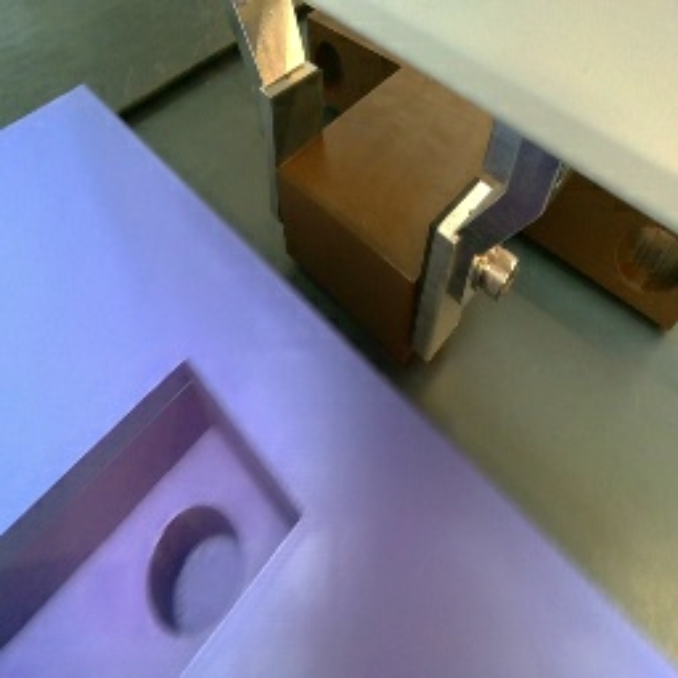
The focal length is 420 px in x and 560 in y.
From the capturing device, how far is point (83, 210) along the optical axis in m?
0.105

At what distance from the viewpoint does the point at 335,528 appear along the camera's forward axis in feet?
0.211

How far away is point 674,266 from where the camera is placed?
14.9 centimetres

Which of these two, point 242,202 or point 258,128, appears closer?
point 242,202

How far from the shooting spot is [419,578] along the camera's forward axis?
0.060 m

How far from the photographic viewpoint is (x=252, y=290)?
0.089 meters

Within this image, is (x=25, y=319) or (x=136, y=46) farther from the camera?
(x=136, y=46)

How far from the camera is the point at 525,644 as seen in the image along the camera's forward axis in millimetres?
56

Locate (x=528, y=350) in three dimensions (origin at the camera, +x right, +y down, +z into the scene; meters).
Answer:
(0.068, 0.002, 0.143)

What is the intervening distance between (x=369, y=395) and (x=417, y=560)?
0.022 m

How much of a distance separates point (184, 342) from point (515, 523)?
6.4 centimetres

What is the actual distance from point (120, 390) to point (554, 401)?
125mm

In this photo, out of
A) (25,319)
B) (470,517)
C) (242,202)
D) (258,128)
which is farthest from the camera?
(258,128)

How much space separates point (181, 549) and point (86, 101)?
10.9cm

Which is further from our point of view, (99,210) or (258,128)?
(258,128)

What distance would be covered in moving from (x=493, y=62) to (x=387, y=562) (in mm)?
58

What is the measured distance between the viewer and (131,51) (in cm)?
22.0

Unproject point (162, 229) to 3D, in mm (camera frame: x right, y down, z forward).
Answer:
(-41, -20, 100)

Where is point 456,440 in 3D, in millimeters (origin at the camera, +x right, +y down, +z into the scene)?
(39, 23, 129)

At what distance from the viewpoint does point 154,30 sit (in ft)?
0.741

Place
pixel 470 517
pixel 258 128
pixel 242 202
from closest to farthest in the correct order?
pixel 470 517
pixel 242 202
pixel 258 128

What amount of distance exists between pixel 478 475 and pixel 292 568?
0.031 meters

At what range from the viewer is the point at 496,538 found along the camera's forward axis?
0.062 meters
